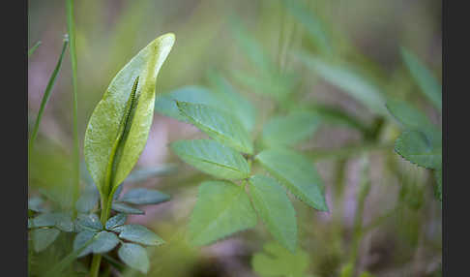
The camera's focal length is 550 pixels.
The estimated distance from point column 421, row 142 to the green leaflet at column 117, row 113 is 0.14 m.
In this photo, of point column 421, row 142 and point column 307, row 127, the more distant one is point column 307, row 127.
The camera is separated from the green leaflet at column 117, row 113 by 0.24 m.
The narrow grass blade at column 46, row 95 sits 0.25 m from the camera.
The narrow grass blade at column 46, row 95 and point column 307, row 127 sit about 0.15 m from each other.
